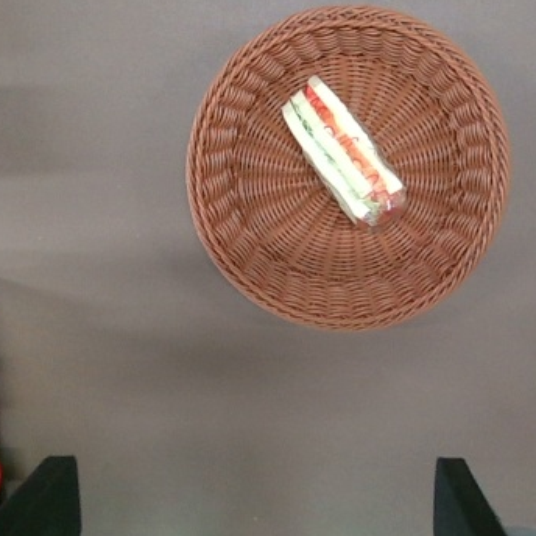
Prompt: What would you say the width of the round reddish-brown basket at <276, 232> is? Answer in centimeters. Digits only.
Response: 29.0

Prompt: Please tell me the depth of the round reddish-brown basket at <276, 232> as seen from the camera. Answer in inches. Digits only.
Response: 23.9

